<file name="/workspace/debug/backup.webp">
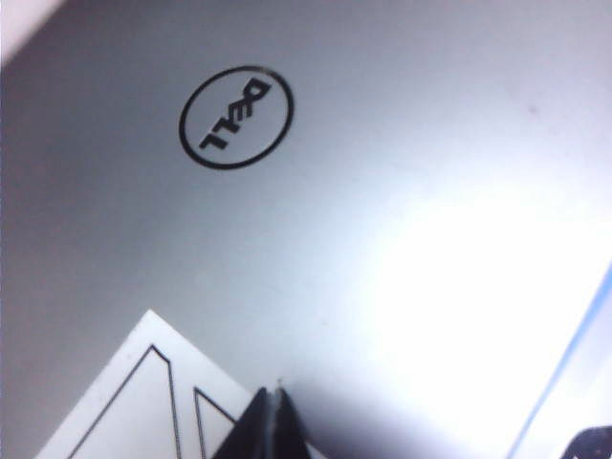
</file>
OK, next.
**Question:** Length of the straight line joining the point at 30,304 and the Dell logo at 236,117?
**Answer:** Somewhere around 3.7 inches.

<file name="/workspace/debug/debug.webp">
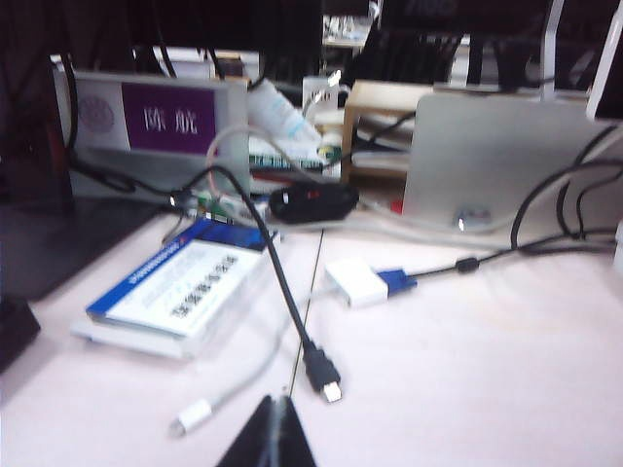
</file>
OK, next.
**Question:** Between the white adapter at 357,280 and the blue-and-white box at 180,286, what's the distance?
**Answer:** Approximately 6.4 inches.

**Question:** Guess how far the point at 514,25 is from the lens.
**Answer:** Somewhere near 23.3 inches.

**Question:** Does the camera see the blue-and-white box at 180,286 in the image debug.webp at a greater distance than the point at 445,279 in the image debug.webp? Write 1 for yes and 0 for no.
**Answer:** 0

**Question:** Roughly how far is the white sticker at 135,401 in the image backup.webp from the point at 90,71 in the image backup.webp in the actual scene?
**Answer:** That's roughly 5.3 inches.

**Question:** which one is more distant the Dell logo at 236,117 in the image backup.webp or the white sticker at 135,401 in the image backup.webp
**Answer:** Probably the Dell logo.

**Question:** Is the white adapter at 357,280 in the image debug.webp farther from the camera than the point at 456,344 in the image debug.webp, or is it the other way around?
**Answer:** The white adapter at 357,280 in the image debug.webp is the farther one.

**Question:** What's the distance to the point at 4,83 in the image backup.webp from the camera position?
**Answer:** Roughly 7.4 inches.

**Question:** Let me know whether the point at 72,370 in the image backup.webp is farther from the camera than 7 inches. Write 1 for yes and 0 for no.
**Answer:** 0

